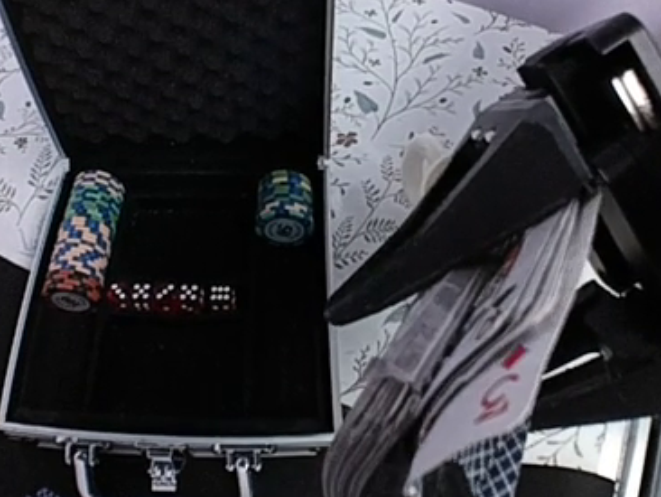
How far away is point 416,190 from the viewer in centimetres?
45.2

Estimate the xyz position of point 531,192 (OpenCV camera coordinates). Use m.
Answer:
(0.044, -0.012, 0.128)

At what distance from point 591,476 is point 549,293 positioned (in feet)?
0.890

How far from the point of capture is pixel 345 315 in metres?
0.160

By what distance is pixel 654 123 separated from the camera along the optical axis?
0.124 metres

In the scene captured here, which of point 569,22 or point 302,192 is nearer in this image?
point 302,192

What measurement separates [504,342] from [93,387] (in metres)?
0.319

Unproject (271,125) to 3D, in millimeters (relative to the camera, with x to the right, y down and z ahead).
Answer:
(-42, -86, 428)

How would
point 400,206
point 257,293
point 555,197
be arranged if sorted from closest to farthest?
1. point 555,197
2. point 257,293
3. point 400,206

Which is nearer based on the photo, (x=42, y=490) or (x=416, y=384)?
(x=416, y=384)

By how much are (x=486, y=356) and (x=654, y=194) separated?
60mm

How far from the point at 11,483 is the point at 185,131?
266mm

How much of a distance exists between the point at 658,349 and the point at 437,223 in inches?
2.52

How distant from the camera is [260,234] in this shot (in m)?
0.423

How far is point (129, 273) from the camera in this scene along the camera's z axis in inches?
15.98

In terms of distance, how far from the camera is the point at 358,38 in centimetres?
59.2

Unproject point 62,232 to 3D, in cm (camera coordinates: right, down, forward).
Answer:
(-18.2, -0.7, 39.3)

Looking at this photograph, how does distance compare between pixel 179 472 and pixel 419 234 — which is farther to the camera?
pixel 179 472

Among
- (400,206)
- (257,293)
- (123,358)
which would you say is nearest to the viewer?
(123,358)

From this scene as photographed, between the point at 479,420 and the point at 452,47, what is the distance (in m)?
0.557

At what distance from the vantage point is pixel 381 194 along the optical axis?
1.555 ft

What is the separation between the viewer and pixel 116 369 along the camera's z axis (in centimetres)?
36.9

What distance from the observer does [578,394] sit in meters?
0.144
